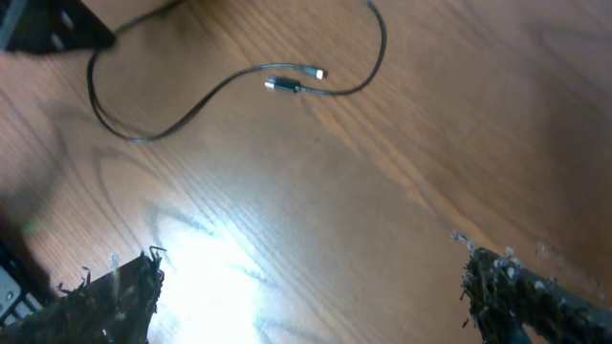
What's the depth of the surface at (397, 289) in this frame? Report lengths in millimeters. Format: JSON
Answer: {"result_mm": 346}
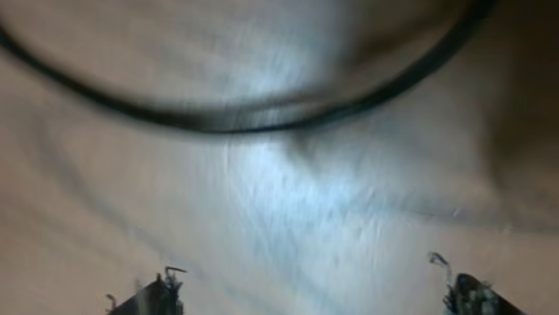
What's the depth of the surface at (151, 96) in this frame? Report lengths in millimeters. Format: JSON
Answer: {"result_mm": 137}
